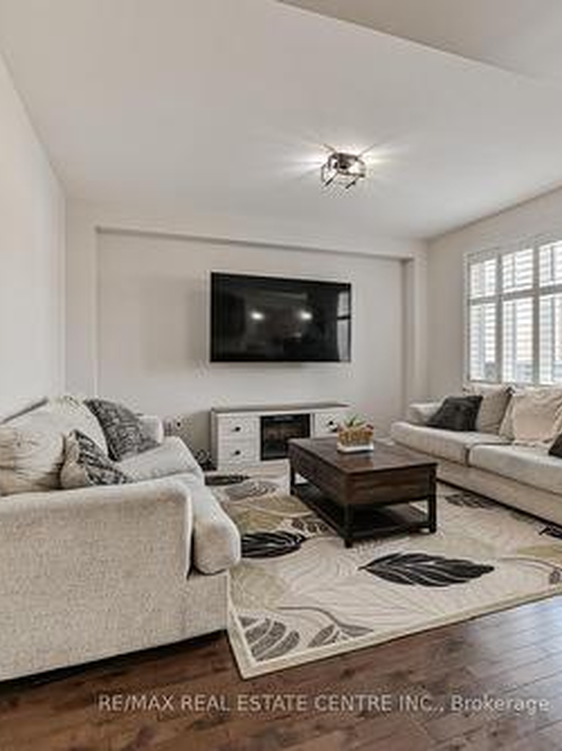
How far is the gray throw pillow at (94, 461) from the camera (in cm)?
202.1
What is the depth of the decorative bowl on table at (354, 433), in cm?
342.0
